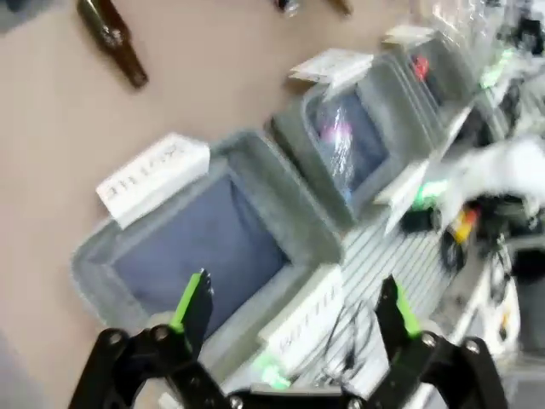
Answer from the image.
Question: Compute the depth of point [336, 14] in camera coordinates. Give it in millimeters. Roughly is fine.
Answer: 615

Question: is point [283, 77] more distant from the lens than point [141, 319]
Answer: Yes.

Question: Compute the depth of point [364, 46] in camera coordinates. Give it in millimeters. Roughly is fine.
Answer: 646

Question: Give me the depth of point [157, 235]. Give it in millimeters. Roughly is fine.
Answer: 389

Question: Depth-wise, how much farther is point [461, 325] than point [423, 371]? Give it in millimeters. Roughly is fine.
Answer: 719

